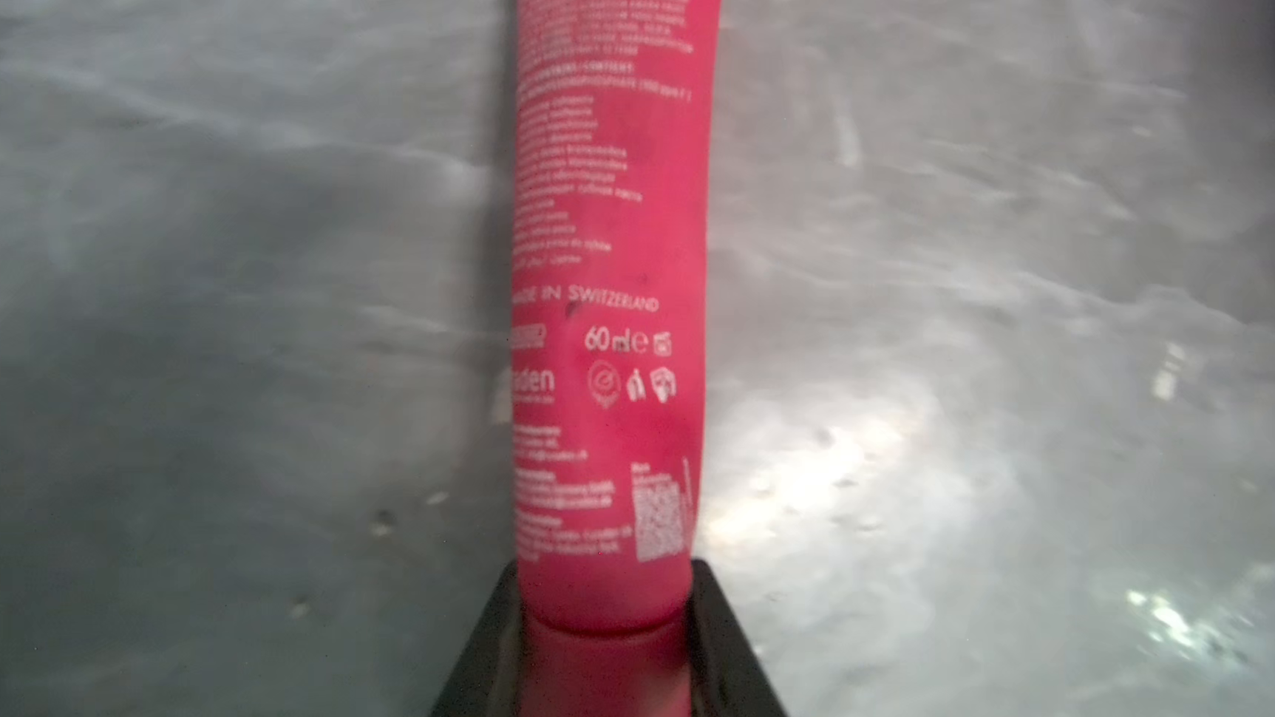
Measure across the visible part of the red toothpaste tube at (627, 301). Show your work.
Actual span ≈ 3.4 cm
Edges: (512, 301), (704, 302)
Apparent span = √((704 - 512)² + (302 - 301)²) = 192 px
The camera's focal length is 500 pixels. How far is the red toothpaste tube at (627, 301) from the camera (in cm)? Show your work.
Depth = focal length · actual span / apparent span = 500 · 3.4 / 192 = 8.9 cm
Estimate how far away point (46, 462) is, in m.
0.10
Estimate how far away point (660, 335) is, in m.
0.08
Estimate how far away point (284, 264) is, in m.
0.10
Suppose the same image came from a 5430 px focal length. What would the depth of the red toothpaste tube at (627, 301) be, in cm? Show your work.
Depth = focal length · actual span / apparent span = 5430 · 3.4 / 192 = 96.2 cm
